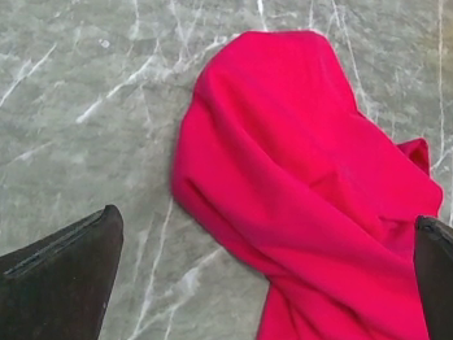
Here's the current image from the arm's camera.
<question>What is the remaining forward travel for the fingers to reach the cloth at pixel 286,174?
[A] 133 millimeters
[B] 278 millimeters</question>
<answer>[A] 133 millimeters</answer>
